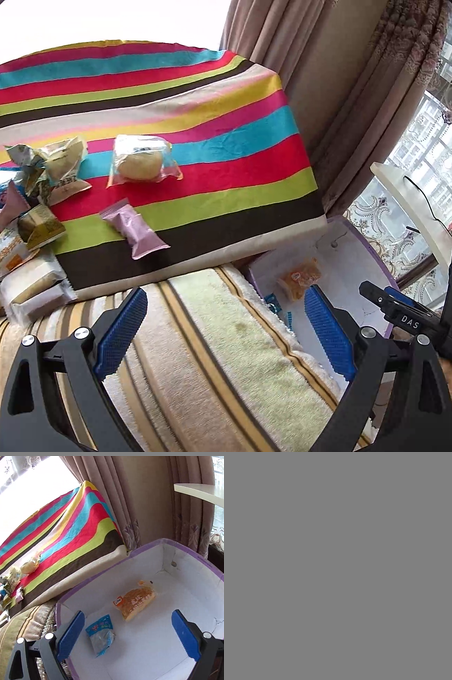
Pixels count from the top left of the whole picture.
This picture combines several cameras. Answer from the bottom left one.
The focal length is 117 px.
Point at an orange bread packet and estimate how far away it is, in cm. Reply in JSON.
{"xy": [135, 601], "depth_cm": 25.7}
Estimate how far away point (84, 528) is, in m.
0.299
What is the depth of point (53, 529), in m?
0.423
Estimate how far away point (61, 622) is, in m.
0.196
